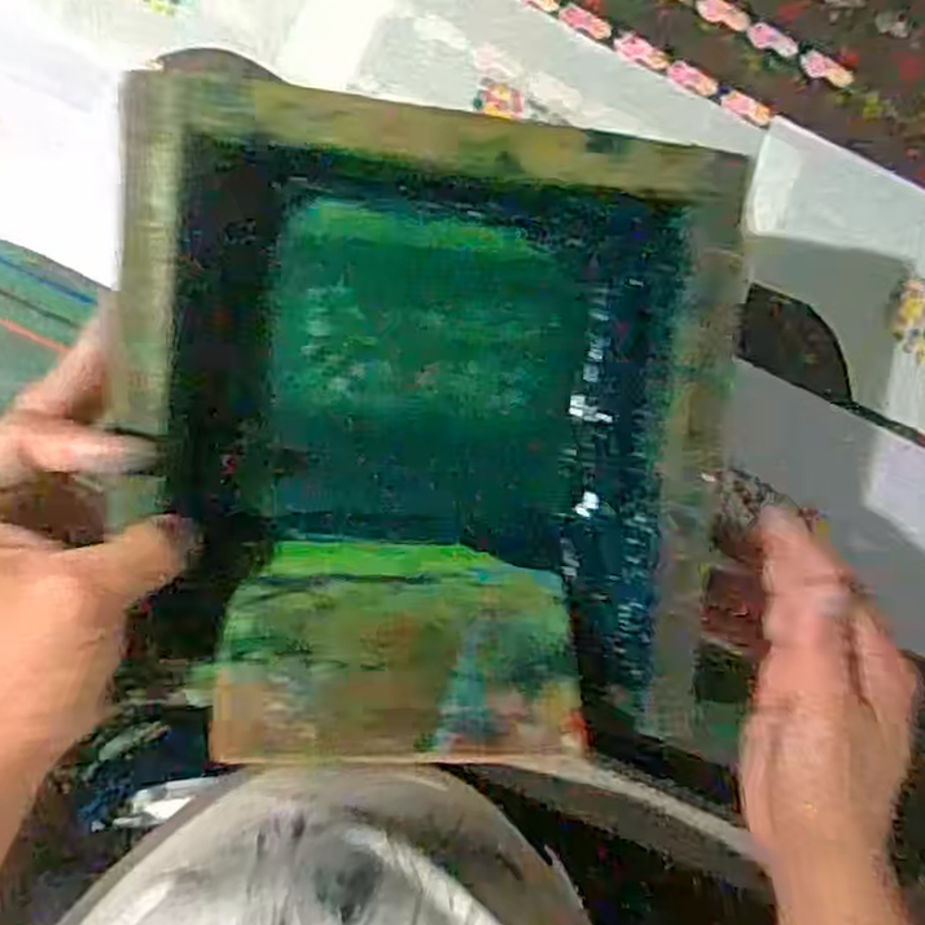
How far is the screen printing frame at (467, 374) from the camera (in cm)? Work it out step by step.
Opposite edges: (428, 108), (428, 761)
Actual size: about 27.6 cm
Size in the image = 761 - 108 = 653 px
Focal length: about 910 px
Depth = focal length * actual size / size in the image = 910 * 27.6 / 653 = 38.5 cm
